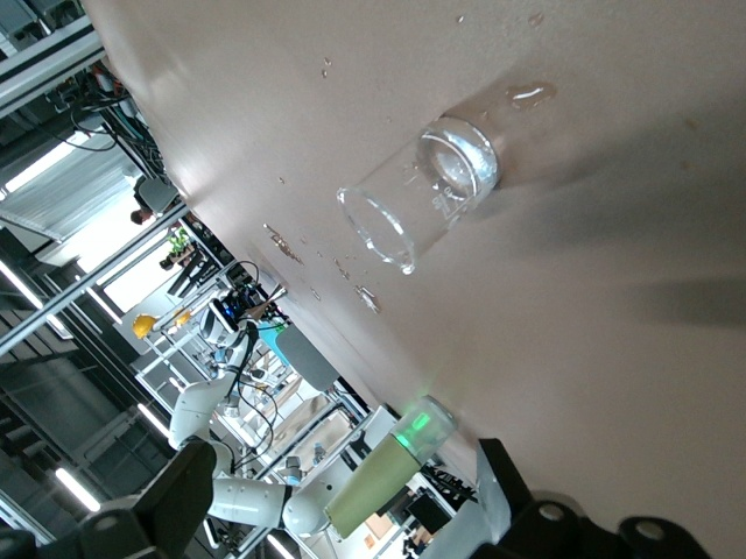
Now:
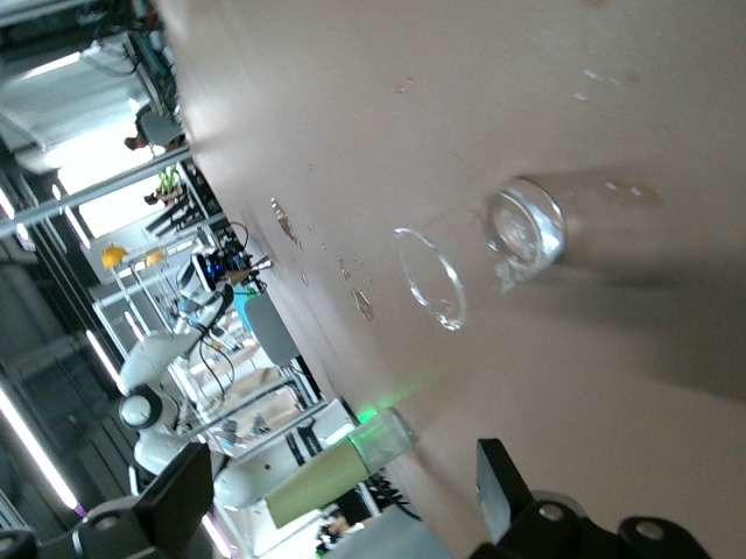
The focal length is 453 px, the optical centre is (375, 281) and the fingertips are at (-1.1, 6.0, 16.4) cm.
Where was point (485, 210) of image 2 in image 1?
[422, 158]
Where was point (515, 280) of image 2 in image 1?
[460, 211]
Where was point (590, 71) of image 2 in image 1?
out of view
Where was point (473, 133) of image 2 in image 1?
[393, 90]
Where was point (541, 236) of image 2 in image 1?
[472, 165]
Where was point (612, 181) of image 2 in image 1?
[511, 88]
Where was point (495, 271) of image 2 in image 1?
[434, 206]
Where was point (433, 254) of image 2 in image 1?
[379, 210]
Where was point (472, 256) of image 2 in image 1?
[413, 201]
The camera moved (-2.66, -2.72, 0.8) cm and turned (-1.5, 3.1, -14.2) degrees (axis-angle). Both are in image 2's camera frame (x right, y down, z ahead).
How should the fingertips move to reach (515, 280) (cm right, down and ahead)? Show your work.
Same point in image 1: (460, 211)
Lens distortion: small
Without the rotation = (460, 211) rotated by (1.5, -3.1, 14.2) degrees = (451, 220)
Shift in x = 451 - 515 = -64 px
Pixels from centre = 451 - 375 = 76 px
Depth = (focal length * move right - pixels from centre * move ahead) / shift = (453 * (-2.66) - 76 * 0.8) / (-64) = (-1204.98 - 60.8) / (-64) = -1265.78 / (-64) = 19.8 cm
Right of the camera = (x - centre x) * depth / focal length = (515 - 375) * 19.8 / 453 = 6.1 cm
Down from the camera = (y - centre y) * depth / focal length = (280 - 281) * 19.8 / 453 = 0.0 cm
From the fingertips = (right, down, depth) - fingertips = (6.1, 0.0, 19.8) - (-1.1, 6.0, 16.4) = (7.2, -6.0, 3.4) cm
If I closed now, would that point be between the fingertips? no
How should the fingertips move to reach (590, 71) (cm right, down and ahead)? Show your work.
Same point in image 1: out of view, so can't triangulate
Estimated depth ≈ 14.9 cm
Right of the camera ≈ 7.2 cm
Down from the camera ≈ -7.0 cm
From the fingertips = (right, down, depth) - fingertips = (7.2, -7.0, 14.9) - (-1.1, 6.0, 16.4) = (8.3, -13.0, -1.5) cm
If I closed now, would that point be between the fingertips? no
